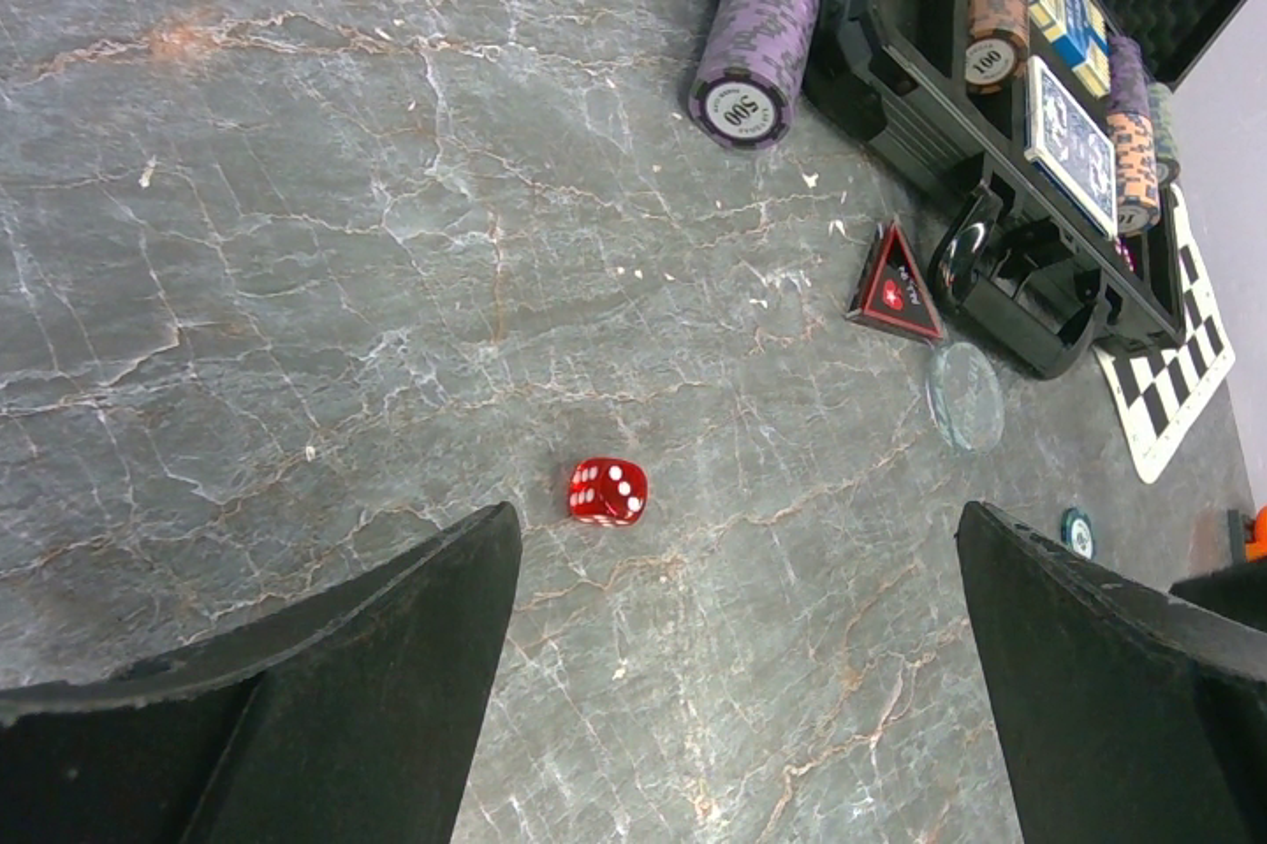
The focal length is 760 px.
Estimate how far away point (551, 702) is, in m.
0.21
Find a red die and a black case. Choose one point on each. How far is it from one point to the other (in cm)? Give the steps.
Red die: pixel (607, 482), depth ≈ 22.1 cm
Black case: pixel (1069, 303), depth ≈ 44.8 cm
Offset in the image plane ≈ 24.7 cm
Depth offset = 44.8 - 22.1 = 22.7 cm
Distance = √(offset in the image plane² + depth offset²) = √(24.7² + 22.7²) = 33.5 cm
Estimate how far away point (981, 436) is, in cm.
39.1
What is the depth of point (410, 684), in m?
0.10
